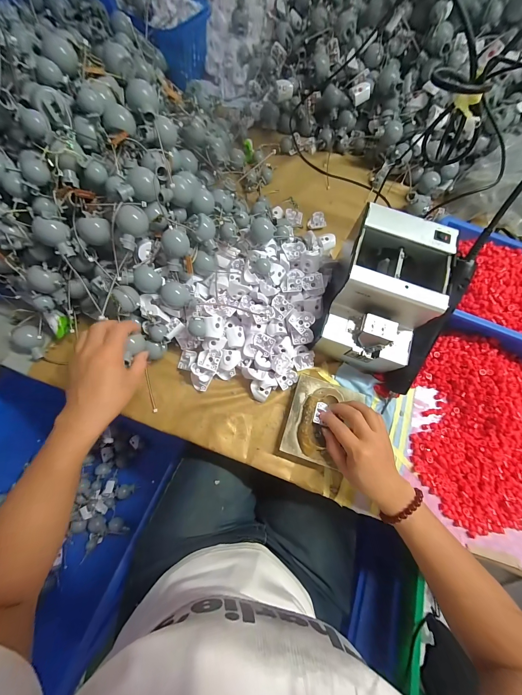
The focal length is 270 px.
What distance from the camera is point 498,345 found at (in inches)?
17.14

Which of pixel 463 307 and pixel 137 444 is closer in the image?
pixel 463 307

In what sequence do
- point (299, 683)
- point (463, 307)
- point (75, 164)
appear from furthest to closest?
point (463, 307) → point (75, 164) → point (299, 683)

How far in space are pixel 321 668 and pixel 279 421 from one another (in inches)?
9.61

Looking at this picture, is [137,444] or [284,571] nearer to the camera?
[284,571]

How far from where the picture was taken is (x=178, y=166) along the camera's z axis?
0.41 metres

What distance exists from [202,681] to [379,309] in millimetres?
392

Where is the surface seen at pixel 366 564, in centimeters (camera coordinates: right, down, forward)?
(28.9, 59.3, 72.7)

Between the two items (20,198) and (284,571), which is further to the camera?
(284,571)

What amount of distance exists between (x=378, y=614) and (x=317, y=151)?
1.12 meters

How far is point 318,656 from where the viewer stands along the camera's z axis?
0.21m

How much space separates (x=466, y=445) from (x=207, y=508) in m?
0.41

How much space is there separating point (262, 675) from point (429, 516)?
0.24 meters

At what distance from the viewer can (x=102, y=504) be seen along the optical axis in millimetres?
669

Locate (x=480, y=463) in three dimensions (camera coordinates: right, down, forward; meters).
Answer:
(0.326, 0.173, 0.395)

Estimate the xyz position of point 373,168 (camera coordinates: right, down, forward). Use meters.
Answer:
(0.243, -0.386, 0.573)

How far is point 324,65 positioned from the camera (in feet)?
1.70

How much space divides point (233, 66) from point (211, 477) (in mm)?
852

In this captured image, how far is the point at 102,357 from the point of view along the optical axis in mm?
287

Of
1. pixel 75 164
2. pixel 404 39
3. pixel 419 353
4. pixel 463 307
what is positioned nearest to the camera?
pixel 75 164

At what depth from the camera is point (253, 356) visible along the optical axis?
0.40m

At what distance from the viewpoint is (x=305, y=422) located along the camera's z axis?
1.242ft

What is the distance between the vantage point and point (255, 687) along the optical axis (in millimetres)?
187
